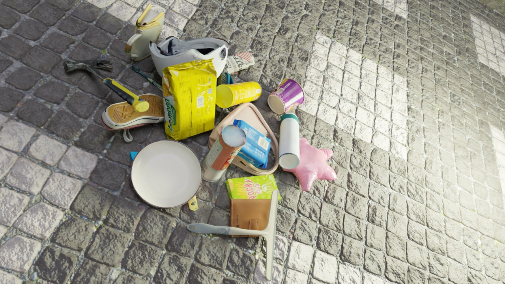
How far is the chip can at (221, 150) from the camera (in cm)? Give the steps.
Edges: (239, 127), (205, 180)
True size across the view ~ 17.4 cm
Size in the image = sqrt((239 - 205)**2 + (180 - 127)**2) = 63 px
Focal length ~ 360 px
Depth = focal length * true size / size in the image = 360 * 17.4 / 63 = 99.4 cm
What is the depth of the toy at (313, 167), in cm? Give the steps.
Edges: (282, 169), (336, 178)
True size across the view ~ 18.0 cm
Size in the image = sqrt((336 - 282)**2 + (178 - 169)**2) = 55 px
Depth = focal length * true size / size in the image = 360 * 18.0 / 55 = 117.8 cm
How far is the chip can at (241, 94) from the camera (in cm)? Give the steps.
Edges: (215, 97), (261, 92)
True size across the view ~ 15.0 cm
Size in the image = sqrt((261 - 215)**2 + (97 - 92)**2) = 46 px
Depth = focal length * true size / size in the image = 360 * 15.0 / 46 = 117.4 cm
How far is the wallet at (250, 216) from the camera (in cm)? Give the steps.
Edges: (229, 214), (269, 214)
True size across the view ~ 11.2 cm
Size in the image = 269 - 229 = 40 px
Depth = focal length * true size / size in the image = 360 * 11.2 / 40 = 100.8 cm
